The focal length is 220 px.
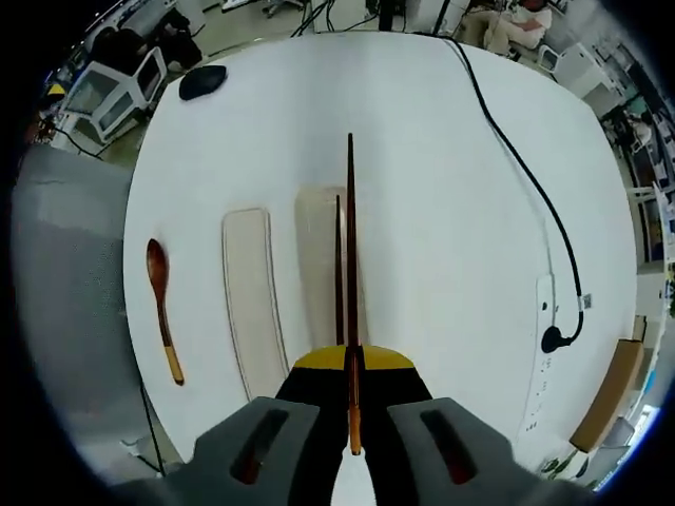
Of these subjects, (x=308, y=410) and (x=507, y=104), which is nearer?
(x=308, y=410)

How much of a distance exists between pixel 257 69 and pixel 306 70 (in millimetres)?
86

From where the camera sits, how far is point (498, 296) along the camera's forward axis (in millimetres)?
201

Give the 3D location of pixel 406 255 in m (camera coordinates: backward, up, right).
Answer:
(-0.208, -0.008, 0.055)

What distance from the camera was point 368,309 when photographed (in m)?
0.201

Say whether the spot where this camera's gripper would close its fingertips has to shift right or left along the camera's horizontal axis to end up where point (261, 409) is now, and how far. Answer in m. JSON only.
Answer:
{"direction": "left", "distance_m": 0.039}

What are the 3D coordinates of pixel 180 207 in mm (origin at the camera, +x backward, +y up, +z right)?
(-216, 49, -207)

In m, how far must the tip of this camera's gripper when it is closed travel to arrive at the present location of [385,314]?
0.077

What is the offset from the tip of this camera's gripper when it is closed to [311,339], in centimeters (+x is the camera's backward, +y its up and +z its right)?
(-6.9, -3.3, -4.6)

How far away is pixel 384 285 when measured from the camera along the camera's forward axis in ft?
0.671

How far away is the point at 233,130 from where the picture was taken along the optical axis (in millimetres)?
229

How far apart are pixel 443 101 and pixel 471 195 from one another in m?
0.140

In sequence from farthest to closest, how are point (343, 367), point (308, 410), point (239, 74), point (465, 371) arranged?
point (239, 74), point (465, 371), point (343, 367), point (308, 410)

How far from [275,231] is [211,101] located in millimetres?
250

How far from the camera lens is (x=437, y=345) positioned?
0.643 feet

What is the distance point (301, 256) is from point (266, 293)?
5.0cm

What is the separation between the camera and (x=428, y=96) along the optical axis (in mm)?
235

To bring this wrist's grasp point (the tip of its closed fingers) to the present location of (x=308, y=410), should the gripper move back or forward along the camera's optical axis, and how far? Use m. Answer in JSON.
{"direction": "back", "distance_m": 0.071}

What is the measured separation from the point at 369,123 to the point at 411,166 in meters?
0.070

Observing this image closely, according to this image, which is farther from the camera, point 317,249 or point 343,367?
point 317,249

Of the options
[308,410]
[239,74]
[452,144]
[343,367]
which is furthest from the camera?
[239,74]

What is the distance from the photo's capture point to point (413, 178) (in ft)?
0.716

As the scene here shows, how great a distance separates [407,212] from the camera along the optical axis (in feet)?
0.701

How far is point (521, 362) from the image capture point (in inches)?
7.47

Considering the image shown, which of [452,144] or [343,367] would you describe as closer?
[343,367]

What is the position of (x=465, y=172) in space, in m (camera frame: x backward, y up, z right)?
(-0.220, 0.085, 0.134)

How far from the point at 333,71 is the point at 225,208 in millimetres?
236
